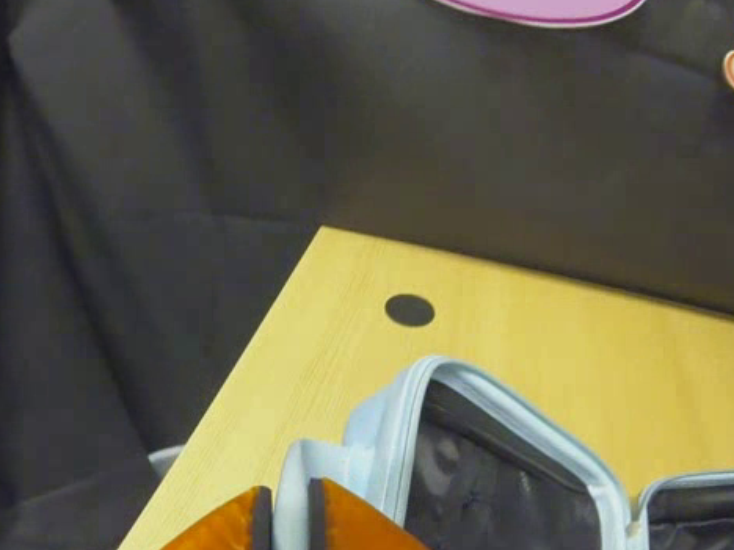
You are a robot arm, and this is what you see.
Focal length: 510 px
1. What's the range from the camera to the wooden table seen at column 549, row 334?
Approximately 0.509 m.
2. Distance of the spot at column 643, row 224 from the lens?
Approximately 0.517 m.
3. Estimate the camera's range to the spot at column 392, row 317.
Approximately 0.508 m.
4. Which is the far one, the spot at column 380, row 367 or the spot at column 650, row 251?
The spot at column 650, row 251.
